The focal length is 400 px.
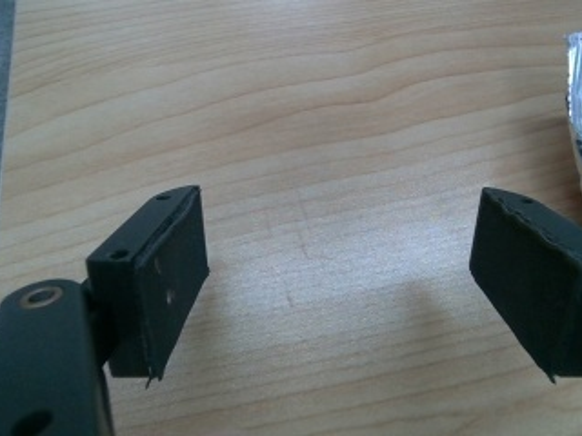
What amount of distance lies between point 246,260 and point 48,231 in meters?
0.061

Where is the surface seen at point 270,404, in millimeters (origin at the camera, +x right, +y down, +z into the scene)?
(-5, 49, 103)

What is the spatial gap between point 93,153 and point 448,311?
125 millimetres

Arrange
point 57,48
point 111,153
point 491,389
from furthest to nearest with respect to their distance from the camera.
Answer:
point 57,48 → point 111,153 → point 491,389

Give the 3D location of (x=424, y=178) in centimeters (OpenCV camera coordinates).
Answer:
(4.6, -1.4, 13.4)

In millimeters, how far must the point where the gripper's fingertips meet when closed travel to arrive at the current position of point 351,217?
22

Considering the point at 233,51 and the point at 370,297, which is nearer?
the point at 370,297

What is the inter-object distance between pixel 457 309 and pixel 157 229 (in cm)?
8.7

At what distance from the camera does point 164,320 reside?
3.15 inches

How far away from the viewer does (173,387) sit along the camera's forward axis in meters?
0.105

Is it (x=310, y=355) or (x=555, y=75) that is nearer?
(x=310, y=355)

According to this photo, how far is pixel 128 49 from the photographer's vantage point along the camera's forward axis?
15.7 cm

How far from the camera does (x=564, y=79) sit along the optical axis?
0.157 m

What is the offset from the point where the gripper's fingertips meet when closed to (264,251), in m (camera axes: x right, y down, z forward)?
(-0.019, 0.015, 0.015)

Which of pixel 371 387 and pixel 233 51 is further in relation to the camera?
pixel 233 51

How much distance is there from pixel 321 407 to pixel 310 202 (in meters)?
0.061

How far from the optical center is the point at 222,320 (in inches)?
4.43

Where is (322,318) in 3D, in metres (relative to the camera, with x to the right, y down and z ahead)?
(0.009, 0.029, 0.113)

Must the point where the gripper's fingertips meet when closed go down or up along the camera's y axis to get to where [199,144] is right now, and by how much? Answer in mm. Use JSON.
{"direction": "up", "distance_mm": 21}

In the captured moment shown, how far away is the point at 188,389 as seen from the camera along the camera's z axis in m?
0.105

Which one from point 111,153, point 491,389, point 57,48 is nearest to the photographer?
point 491,389

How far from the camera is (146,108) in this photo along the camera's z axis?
0.145 meters

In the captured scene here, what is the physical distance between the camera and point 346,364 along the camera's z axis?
10.8 centimetres

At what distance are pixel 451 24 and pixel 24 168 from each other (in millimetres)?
176

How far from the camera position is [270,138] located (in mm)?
140

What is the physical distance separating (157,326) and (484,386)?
0.287 ft

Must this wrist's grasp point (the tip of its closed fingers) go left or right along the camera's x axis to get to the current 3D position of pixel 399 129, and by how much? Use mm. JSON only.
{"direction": "right", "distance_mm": 29}
